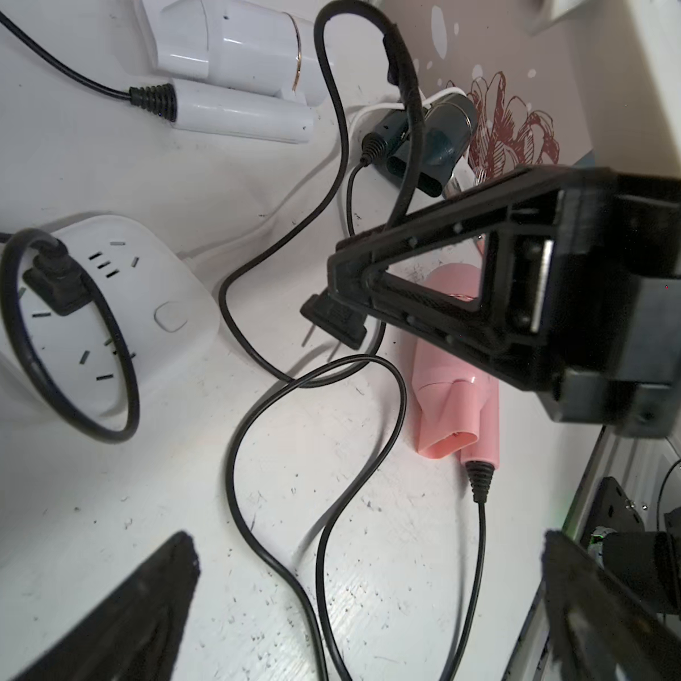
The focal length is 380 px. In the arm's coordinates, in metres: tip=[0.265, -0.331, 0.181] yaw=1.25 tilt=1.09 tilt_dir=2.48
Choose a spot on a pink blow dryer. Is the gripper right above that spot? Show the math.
Pink blow dryer: at (455, 413)
Spot straight below the gripper: (205, 559)
Error right in the image ≈ 0.145 m
Error up in the image ≈ 0.089 m
Image right, in the arm's axes = (cos(yaw), sin(yaw)) = (cos(1.25), sin(1.25)) = (0.315, 0.949)
Image up, in the arm's axes = (-sin(yaw), cos(yaw)) = (-0.949, 0.315)
Move = error right · image right + error up · image up = 0.145 · (0.315, 0.949) + 0.089 · (-0.949, 0.315) = (-0.039, 0.166) m
Target = tip + move = (0.265, -0.331) + (-0.039, 0.166) = (0.226, -0.165) m
Length of the move = √((-0.039)² + 0.166²) = 0.171 m
Lined up (within 0.02 m)? 0.171 ≥ 0.02, so no
